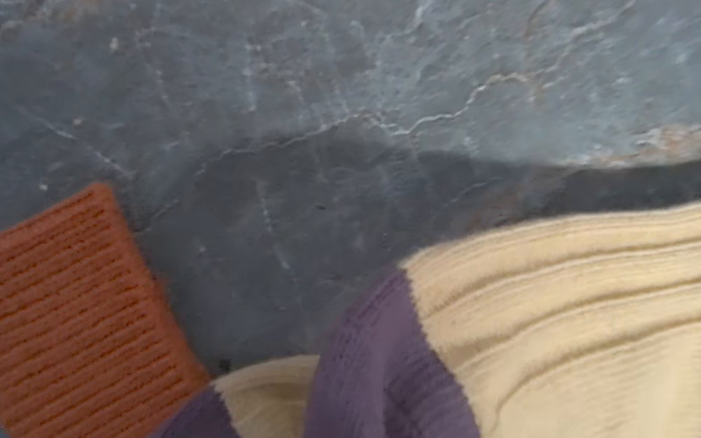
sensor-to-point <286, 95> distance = 14.1cm
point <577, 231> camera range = 14.8cm
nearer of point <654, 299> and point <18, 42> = point <18, 42>
